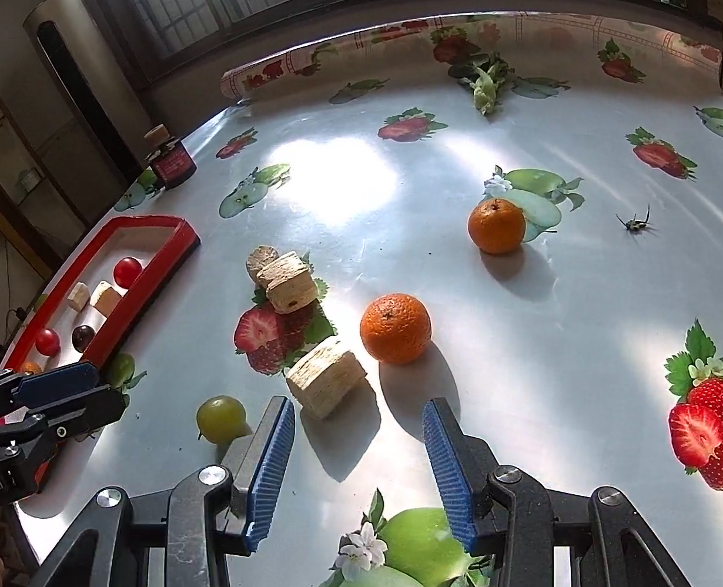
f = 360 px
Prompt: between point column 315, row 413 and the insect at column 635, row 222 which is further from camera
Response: The insect at column 635, row 222

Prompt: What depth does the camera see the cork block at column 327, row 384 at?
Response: 0.169 m

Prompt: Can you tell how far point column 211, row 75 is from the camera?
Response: 1.497 m

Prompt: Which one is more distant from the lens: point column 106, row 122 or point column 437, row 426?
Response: Point column 106, row 122

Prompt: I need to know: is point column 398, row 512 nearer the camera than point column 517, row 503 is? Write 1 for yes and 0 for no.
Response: 0

